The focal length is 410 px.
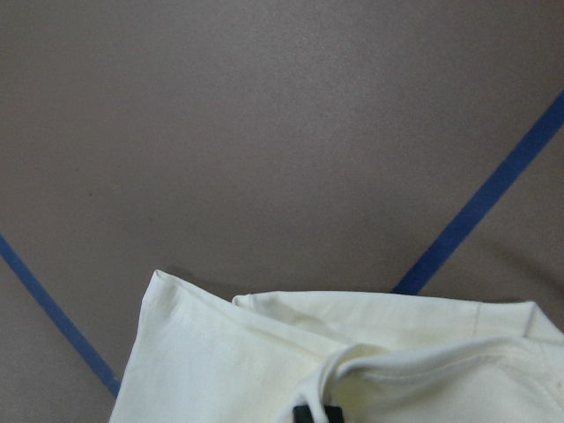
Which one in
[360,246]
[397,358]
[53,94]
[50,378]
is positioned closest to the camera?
[397,358]

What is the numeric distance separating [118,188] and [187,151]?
2.11 inches

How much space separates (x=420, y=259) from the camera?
199mm

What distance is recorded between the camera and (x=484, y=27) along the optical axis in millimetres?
204

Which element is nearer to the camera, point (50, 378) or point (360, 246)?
point (360, 246)

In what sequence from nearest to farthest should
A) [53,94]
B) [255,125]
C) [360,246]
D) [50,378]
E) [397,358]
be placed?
[397,358], [360,246], [255,125], [50,378], [53,94]

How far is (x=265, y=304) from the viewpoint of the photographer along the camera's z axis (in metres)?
0.219

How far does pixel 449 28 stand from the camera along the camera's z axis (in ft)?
0.687

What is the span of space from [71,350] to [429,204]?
0.233 m

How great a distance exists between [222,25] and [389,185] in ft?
0.471

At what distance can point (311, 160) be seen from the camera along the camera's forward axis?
0.729 ft

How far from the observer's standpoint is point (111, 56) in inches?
10.89

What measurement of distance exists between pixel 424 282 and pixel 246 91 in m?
0.145

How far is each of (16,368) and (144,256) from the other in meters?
0.122

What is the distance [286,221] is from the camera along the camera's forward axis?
223 mm

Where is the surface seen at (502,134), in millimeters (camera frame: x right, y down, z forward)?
(105, -36, 195)

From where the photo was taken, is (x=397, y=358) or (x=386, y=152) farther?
(x=386, y=152)

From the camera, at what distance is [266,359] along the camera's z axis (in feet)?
0.698

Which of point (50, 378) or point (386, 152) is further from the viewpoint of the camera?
point (50, 378)

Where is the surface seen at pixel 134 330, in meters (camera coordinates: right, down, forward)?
(-0.090, 0.073, 0.246)

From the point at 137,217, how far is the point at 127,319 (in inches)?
2.47

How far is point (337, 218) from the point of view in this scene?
0.702 ft

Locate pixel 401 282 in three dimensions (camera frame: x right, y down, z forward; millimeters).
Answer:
(58, 36, 201)
